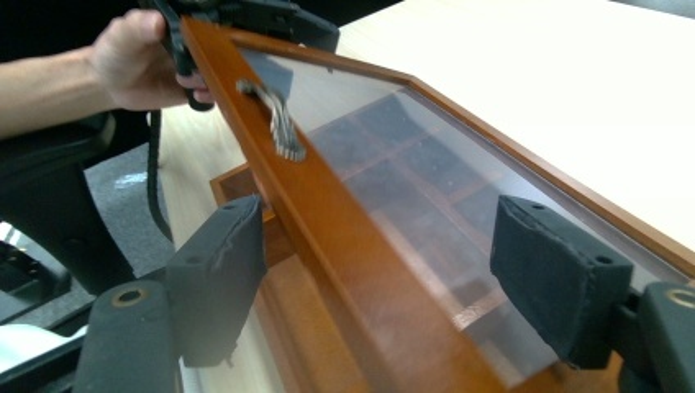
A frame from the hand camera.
Q1. Does the camera see the metal handle at <276, 123> at a greater distance than the point at <281, 357>? True or false?
A1. false

Q2. Estimate the distance from the camera to the point at <220, 97>. Measure in cm. Just the number.
A2. 16.0

Q3. Given 20 centimetres, is the point at <625, 321> nearer the camera than that? True or false?
A3. true

Q4. Does the point at <348, 45> appear deeper in the image than the point at <284, 76>? True or false?
A4. true

Q5. closer to camera: the point at <638, 377> or the point at <520, 202>?
A5. point at <638, 377>

